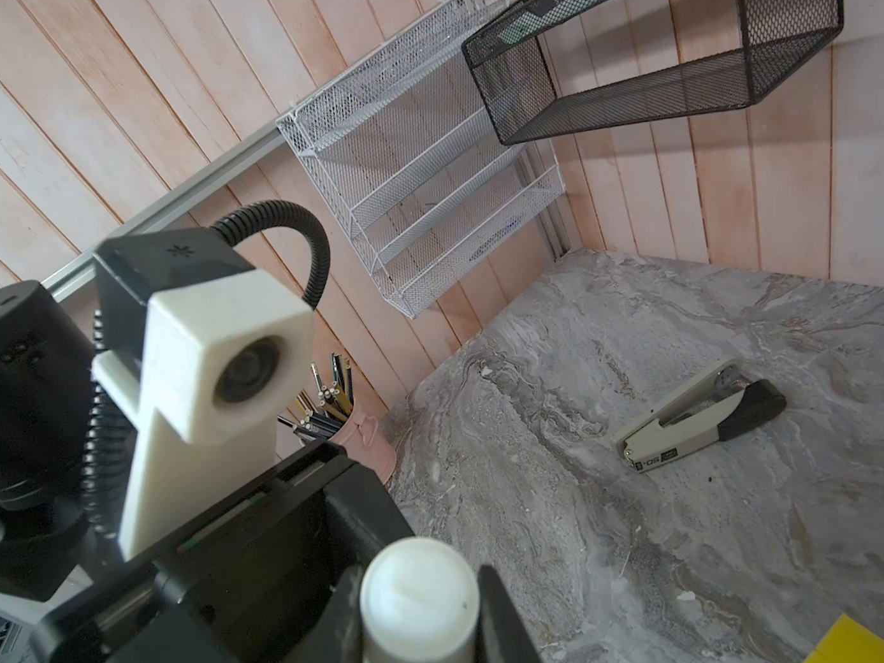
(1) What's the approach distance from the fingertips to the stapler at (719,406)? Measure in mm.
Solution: 277
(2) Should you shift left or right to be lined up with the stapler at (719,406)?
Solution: right
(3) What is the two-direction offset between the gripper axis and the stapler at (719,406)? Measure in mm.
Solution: right 296, down 145
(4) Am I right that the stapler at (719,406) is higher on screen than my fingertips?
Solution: yes
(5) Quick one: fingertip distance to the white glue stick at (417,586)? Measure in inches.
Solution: 0.7
